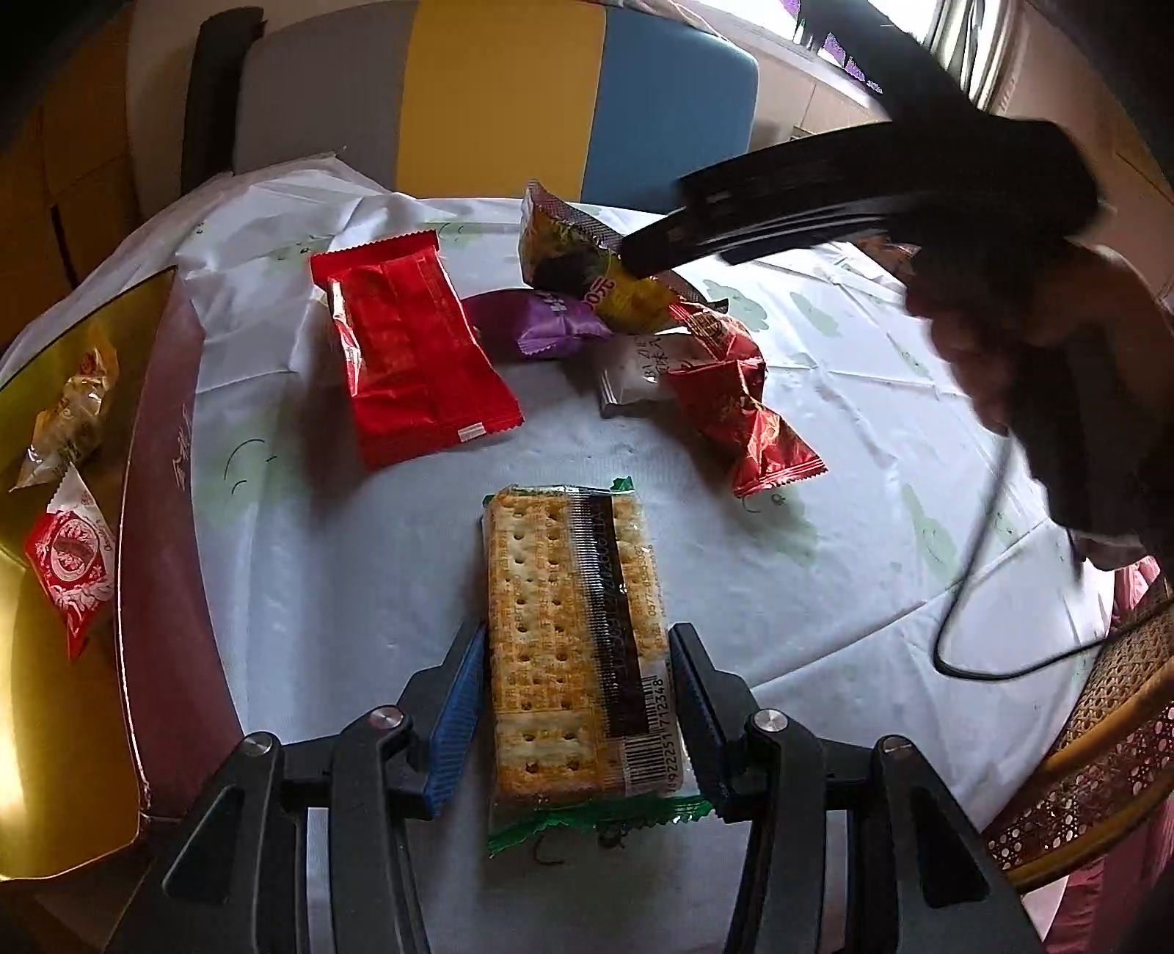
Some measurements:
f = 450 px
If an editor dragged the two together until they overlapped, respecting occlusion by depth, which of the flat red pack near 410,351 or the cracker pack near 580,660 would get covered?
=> the flat red pack
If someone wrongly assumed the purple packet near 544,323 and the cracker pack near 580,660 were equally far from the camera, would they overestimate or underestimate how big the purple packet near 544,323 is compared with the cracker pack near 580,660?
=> underestimate
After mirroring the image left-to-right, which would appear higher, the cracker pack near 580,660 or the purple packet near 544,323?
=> the purple packet
